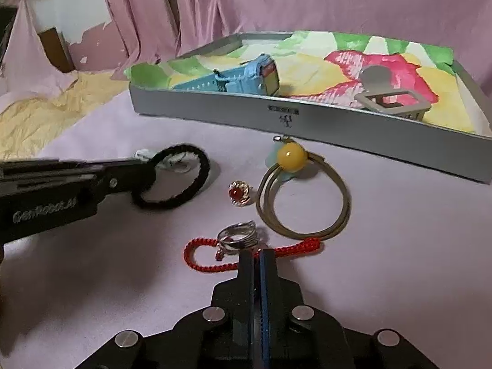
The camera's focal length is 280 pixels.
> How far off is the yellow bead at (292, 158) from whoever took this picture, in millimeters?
About 161 millimeters.
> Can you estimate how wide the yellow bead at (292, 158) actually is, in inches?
My estimate is 0.7 inches.
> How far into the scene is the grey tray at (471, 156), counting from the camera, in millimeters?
About 141 millimeters from the camera.
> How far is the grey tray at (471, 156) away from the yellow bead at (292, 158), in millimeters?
Around 123 millimeters, point to point.
